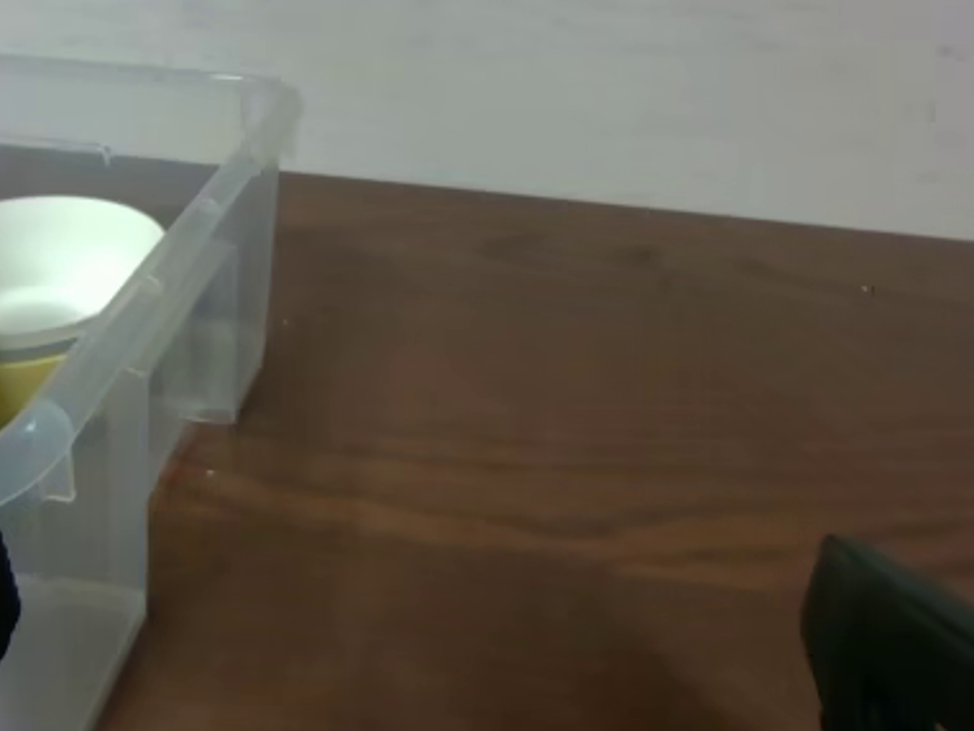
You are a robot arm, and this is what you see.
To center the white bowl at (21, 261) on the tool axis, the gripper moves 17.3 centimeters to the left and 7.3 centimeters down.
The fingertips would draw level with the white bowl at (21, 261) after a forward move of 27.6 centimeters.
